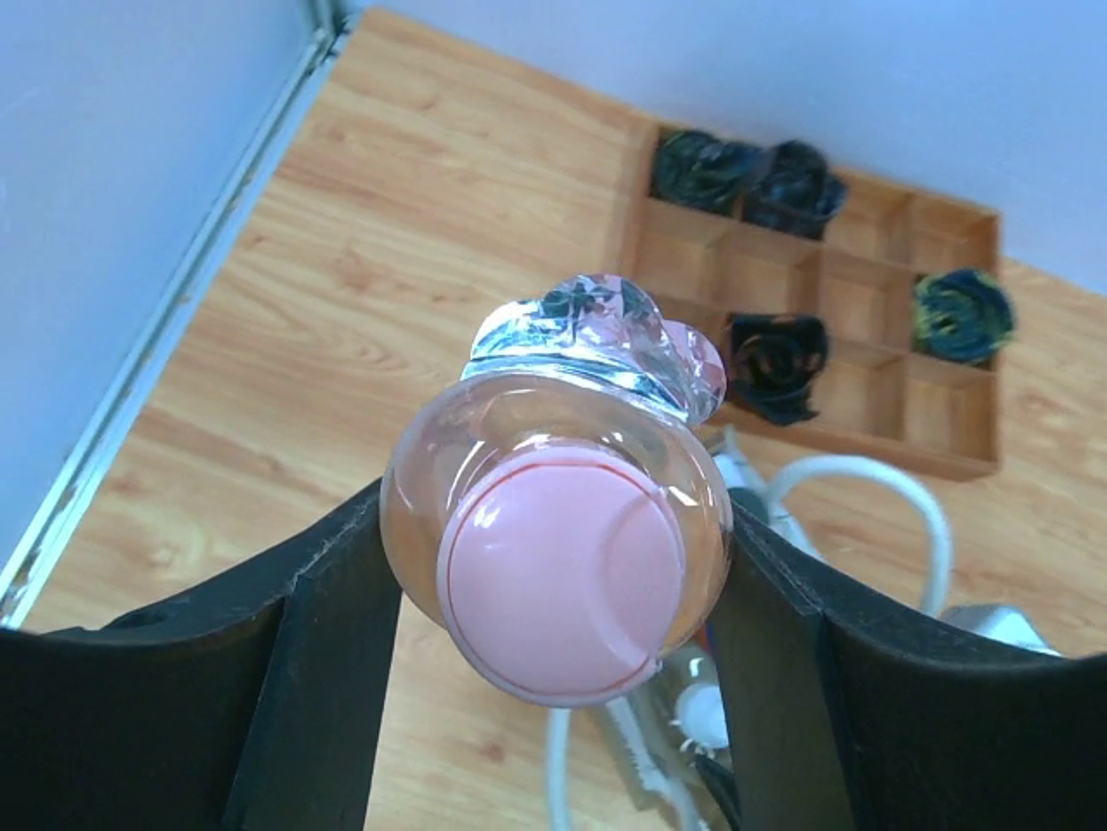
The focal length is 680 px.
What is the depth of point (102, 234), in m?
0.494
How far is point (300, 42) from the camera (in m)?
0.639
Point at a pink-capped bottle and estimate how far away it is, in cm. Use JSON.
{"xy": [556, 506], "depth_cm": 9.2}
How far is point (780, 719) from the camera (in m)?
0.094
